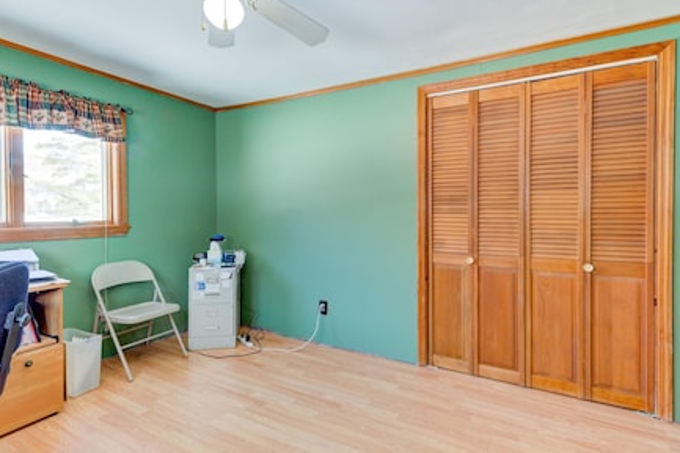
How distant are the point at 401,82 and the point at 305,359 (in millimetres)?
2290

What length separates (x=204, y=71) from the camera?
2.99 metres

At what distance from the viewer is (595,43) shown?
8.13 feet

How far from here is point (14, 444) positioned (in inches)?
72.6

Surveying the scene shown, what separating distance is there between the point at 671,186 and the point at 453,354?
1659mm

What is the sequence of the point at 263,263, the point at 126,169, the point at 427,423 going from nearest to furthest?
the point at 427,423
the point at 126,169
the point at 263,263

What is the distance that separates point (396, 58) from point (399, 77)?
0.92 ft

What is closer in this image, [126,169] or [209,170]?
[126,169]

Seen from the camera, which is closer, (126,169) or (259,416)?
(259,416)

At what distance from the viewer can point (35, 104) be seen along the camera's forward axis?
253cm

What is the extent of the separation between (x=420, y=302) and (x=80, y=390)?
2.40 m

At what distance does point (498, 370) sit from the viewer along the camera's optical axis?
107 inches

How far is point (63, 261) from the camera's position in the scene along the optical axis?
2.72 metres

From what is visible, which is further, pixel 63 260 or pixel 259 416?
pixel 63 260

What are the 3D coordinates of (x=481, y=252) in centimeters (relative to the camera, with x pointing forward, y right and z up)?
(281, 99, -19)

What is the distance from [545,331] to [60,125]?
3.54 metres

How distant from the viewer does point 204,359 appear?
3.03 meters

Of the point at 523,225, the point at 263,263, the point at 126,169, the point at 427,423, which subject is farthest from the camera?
the point at 263,263

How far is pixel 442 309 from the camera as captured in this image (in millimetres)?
2962

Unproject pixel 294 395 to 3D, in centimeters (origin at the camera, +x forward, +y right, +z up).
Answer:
(246, -30, -110)

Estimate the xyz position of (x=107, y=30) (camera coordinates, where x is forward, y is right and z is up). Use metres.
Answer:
(2.35, -1.39, 1.16)

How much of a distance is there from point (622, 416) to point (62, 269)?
3740 millimetres

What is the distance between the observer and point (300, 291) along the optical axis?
3.56 metres
